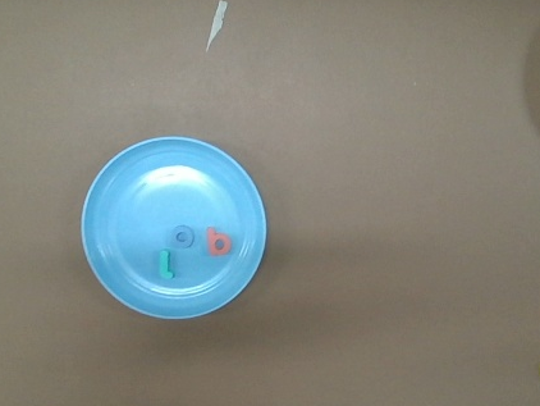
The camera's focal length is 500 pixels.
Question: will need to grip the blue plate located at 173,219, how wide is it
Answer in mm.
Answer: 197 mm or so.

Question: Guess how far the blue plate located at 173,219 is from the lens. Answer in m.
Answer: Maybe 0.553 m.

